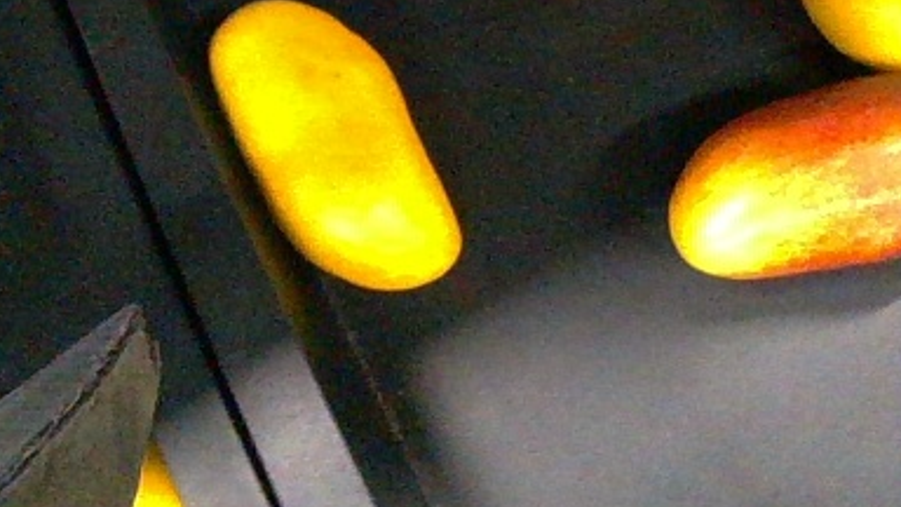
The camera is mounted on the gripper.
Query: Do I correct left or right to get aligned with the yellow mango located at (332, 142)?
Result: Confirmed: left.
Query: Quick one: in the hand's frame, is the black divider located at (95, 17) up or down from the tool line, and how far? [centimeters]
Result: The up/down move of the end effector in its own frame that lines it up with the black divider located at (95, 17) is 7 cm down.
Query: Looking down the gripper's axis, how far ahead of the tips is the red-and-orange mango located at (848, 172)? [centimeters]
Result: Roughly 17 cm ahead of the tips.
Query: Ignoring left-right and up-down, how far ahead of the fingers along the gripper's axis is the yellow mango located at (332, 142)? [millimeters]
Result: The yellow mango located at (332, 142) is 204 mm ahead.
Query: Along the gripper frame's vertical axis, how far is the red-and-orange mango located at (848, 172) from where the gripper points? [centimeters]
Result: For the arm to point straight at the red-and-orange mango located at (848, 172), its up/down shift in the gripper's frame is 9 cm down.
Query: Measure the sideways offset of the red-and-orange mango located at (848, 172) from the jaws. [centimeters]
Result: Just about 12 cm to the right.
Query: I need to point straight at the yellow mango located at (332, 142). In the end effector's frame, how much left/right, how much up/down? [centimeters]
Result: Aligning the claw with the yellow mango located at (332, 142) in the gripper's frame takes 5 cm to the left and 10 cm down.
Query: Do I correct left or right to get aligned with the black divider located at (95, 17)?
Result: Should be left.
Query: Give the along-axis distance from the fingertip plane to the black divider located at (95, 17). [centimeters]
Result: Approximately 24 cm.
